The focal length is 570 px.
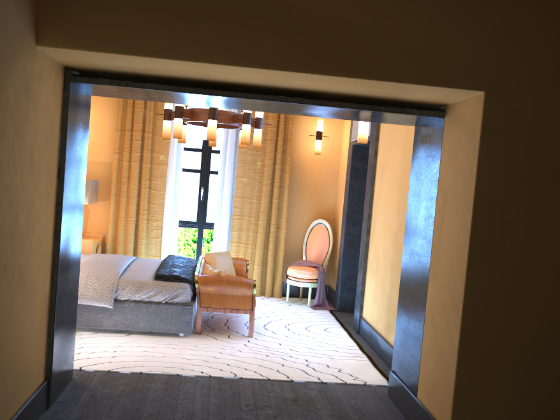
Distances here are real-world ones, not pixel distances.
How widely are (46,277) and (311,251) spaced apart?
15.6 feet

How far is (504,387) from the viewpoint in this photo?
11.0 feet

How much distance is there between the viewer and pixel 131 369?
14.6ft

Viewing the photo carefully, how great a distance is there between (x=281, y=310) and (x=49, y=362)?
12.5ft

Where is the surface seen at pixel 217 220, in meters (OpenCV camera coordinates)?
(-0.86, 0.14, 7.83)

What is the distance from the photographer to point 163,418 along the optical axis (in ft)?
12.0

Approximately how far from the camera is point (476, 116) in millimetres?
3330

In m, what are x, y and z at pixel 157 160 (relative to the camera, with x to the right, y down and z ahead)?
(-1.66, -0.66, 7.63)

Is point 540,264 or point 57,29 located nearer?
point 57,29

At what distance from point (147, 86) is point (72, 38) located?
66 cm

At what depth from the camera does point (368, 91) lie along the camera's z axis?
354 cm

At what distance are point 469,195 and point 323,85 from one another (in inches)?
42.8

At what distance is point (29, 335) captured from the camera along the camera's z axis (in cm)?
322

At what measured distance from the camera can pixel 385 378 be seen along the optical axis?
4828 mm

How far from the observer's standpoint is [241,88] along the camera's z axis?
383 cm

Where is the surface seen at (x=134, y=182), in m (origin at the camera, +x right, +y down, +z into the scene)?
(-1.95, -0.37, 7.55)

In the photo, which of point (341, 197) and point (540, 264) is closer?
point (540, 264)

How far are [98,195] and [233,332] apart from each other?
123 inches

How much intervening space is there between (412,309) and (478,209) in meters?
1.12

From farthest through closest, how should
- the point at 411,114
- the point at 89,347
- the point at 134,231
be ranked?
the point at 134,231, the point at 89,347, the point at 411,114

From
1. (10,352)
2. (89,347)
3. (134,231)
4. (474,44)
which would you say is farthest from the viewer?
(134,231)

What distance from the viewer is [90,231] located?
774 cm

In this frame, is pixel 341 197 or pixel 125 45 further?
pixel 341 197
